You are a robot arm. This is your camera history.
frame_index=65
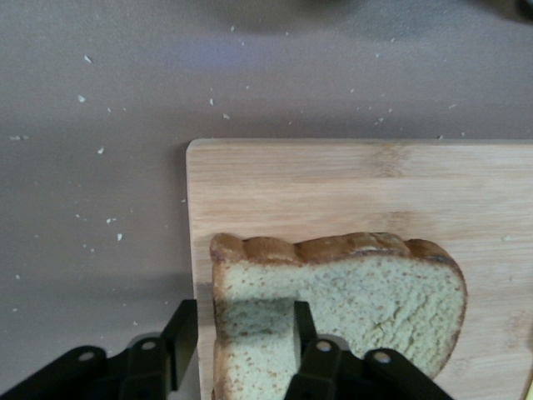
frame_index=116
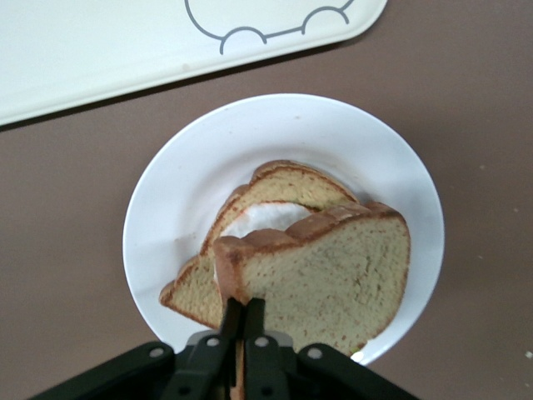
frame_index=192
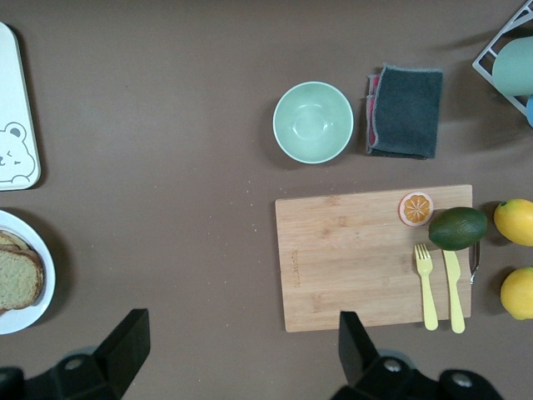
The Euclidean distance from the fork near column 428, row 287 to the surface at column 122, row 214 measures 54.0 cm.
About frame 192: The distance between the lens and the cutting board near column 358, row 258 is 54.7 cm.
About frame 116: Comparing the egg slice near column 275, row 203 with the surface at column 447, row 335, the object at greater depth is the surface at column 447, row 335.
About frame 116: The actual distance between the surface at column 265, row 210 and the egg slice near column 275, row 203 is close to 0.9 cm.
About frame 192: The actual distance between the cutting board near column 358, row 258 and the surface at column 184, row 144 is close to 34.9 cm.
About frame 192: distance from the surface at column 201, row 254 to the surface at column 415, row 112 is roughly 42.3 cm
